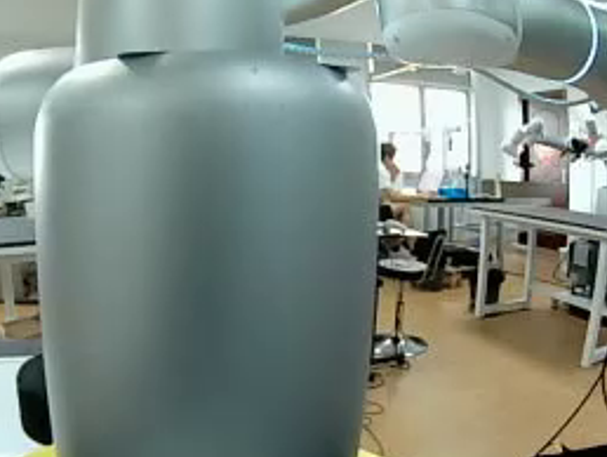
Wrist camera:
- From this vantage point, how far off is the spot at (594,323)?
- 2355 millimeters
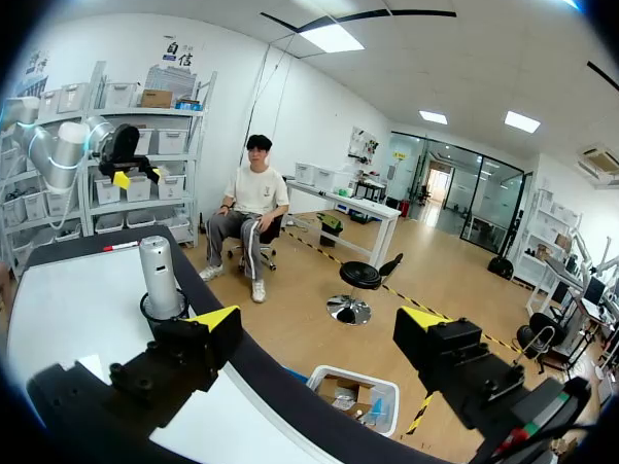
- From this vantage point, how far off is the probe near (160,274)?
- 253 millimeters
